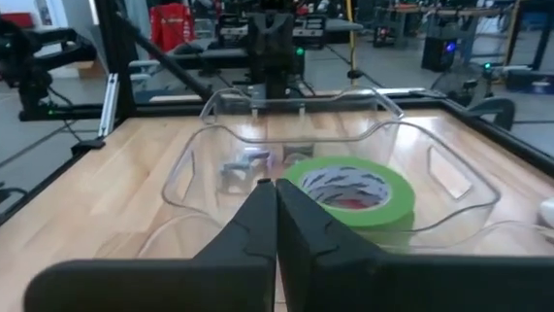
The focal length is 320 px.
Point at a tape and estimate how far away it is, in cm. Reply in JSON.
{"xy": [362, 191], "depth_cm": 30.0}
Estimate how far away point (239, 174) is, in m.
0.469
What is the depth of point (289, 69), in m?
0.679
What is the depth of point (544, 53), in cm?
325.5
